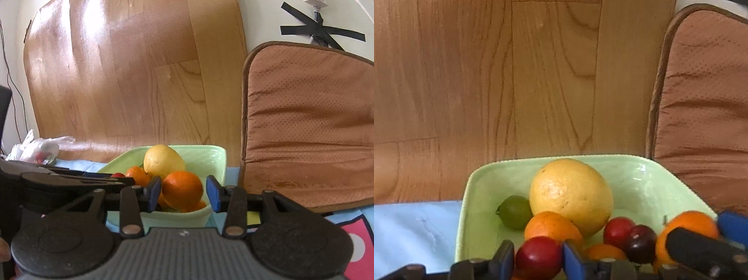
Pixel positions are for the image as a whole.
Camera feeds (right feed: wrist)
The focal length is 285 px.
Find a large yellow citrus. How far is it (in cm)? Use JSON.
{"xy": [572, 195], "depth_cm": 19.5}
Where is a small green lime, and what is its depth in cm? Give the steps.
Location: (515, 211)
Opposite edges: (506, 226), (524, 196)
Apparent size = √((524 - 506)² + (226 - 196)²) = 35 px
True size ≈ 3.0 cm
Distance = focal length · true size / apparent size = 285 · 3.0 / 35 = 24.4 cm
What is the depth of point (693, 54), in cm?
27.2
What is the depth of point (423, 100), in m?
0.278
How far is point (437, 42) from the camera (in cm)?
24.3
